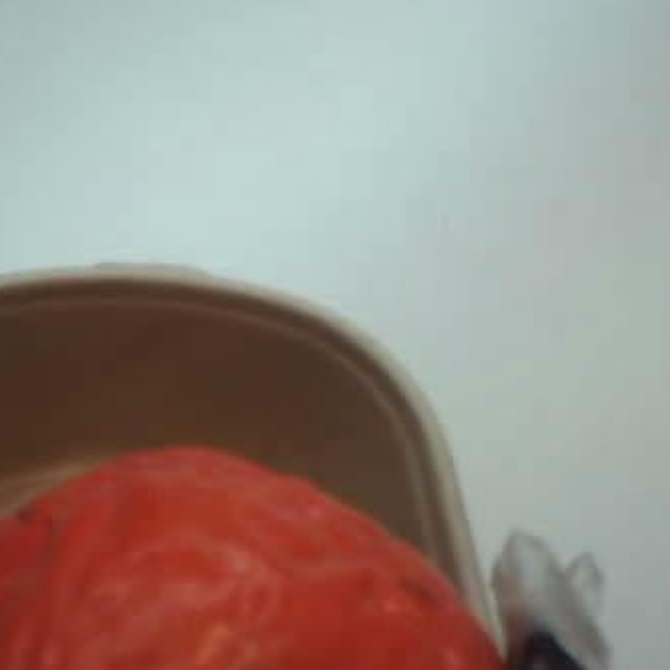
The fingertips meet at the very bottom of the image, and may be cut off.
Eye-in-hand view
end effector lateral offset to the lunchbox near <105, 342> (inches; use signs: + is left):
1
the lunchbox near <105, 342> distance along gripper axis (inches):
4
